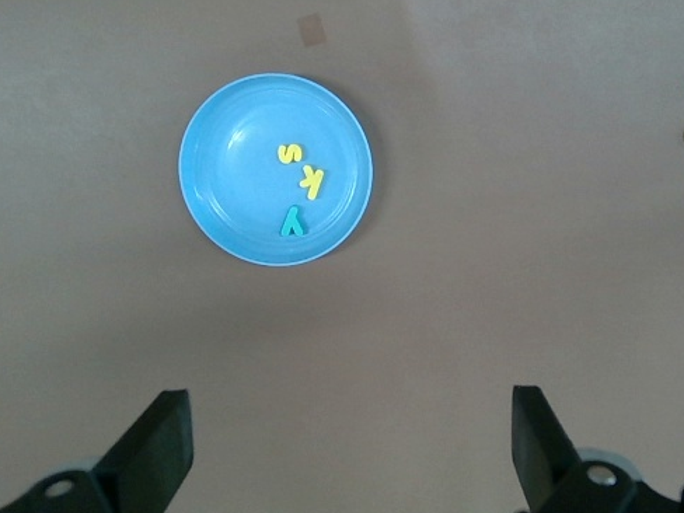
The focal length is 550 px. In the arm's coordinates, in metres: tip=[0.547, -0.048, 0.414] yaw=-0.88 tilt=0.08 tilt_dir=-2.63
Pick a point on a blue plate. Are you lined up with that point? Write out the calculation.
Blue plate: pixel (241, 171)
Spot straight below the gripper: (384, 184)
Error right in the picture ≈ -0.150 m
Error up in the picture ≈ 0.018 m
Picture right, in the arm's axes = (cos(yaw), sin(yaw)) = (cos(-0.88), sin(-0.88)) = (0.637, -0.771)
Picture up, in the arm's axes = (-sin(yaw), cos(yaw)) = (0.771, 0.637)
Move = error right × picture right + error up × picture up = -0.150 × (0.637, -0.771) + 0.018 × (0.771, 0.637) = (-0.082, 0.127) m
Target = tip + move = (0.547, -0.048) + (-0.082, 0.127) = (0.465, 0.079) m
Length of the move = √((-0.082)² + 0.127²) = 0.151 m
Lined up (within 0.02 m)? 0.151 ≥ 0.02, so no
